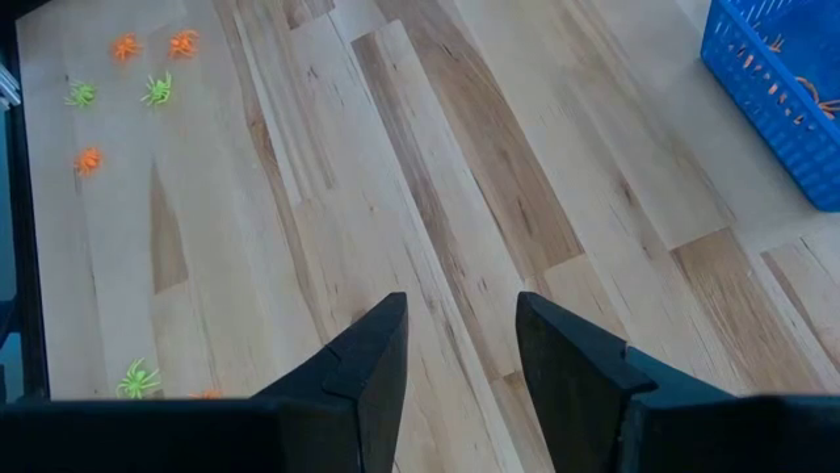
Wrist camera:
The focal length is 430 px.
Find the left/right offset of the loose spider at [158, 90] relative to the tips of the gripper. Answer: left by 25.1 centimeters
From the tips of the fingers, how far forward along the approach axis is the loose spider at [158, 90]? Answer: 30.2 centimeters
In image space from the wrist cam, does the gripper go up or down toward the loose spider at [158, 90]? Answer: up
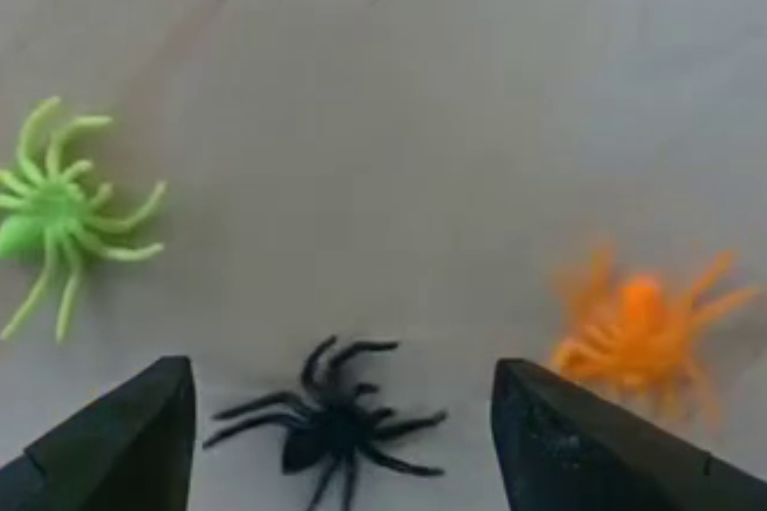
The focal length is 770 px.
Find the left/right offset of the black spider at [325, 427] relative to the tips of the gripper. Answer: left by 0.4 centimeters
From the tips of the fingers, how far forward along the approach axis is the green spider at [48, 227]? Answer: 0.7 centimeters
In image space from the wrist cam, does the gripper go up or down toward the green spider at [48, 227]? Answer: up
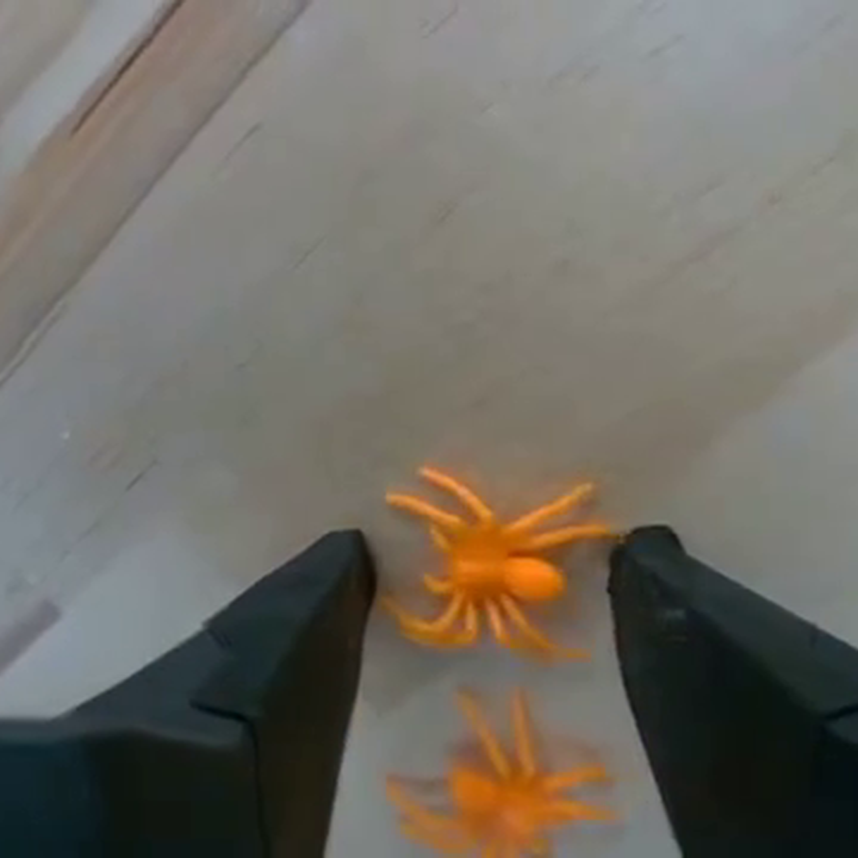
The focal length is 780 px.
Find the left/right offset of the glossy orange plastic spider at [487, 566] relative to the tips of the gripper. Answer: left by 0.2 centimeters
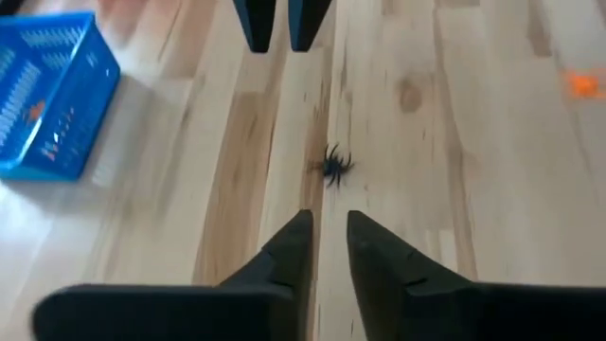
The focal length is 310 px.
Find the left/right offset of the spider at [333, 166] relative to the tips of the gripper. Answer: right by 1.1 centimeters
